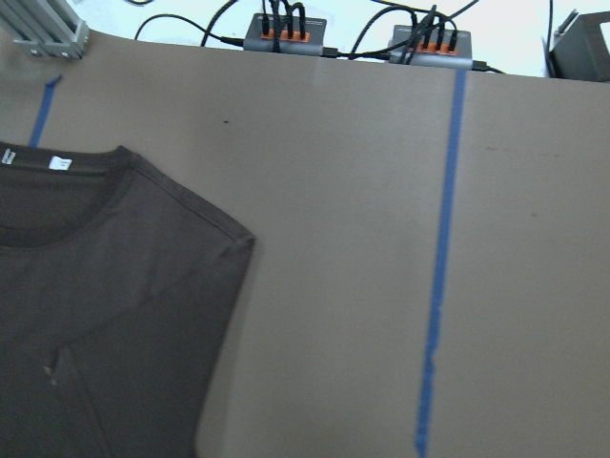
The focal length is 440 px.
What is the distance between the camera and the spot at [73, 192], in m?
Looks like 0.418 m.
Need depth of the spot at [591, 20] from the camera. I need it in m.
It's 0.469 m away.
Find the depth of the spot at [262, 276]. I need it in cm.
Close to 38.9 cm.
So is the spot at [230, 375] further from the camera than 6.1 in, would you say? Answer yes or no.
Yes
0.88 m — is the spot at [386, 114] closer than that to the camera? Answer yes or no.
Yes
